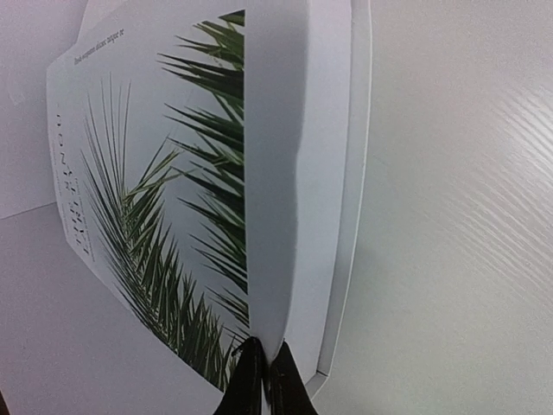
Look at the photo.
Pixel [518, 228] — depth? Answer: 10.1 cm
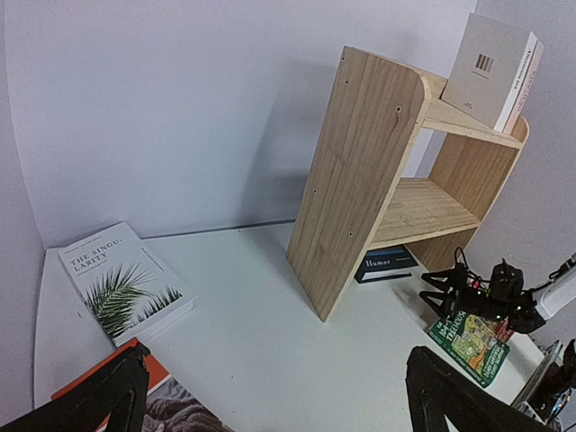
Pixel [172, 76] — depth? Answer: 51.0 cm
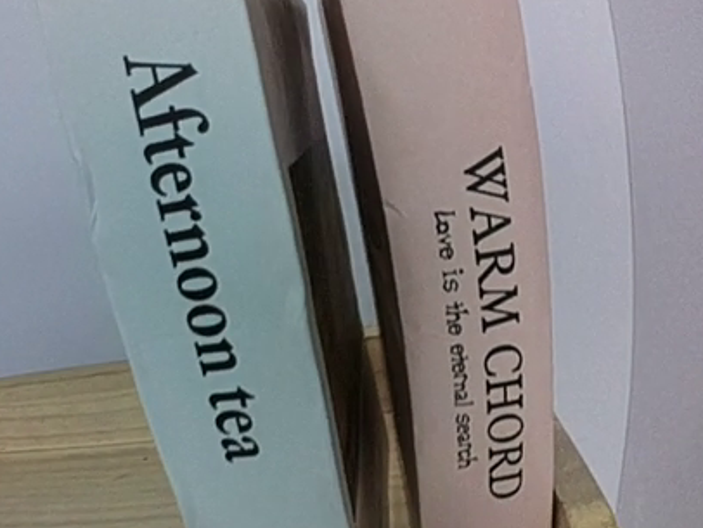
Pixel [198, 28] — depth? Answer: 10.2 cm
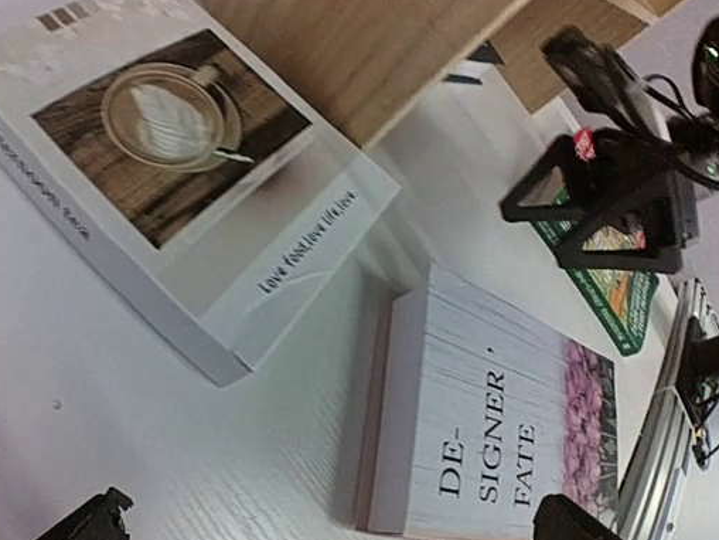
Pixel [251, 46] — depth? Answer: 31.4 cm
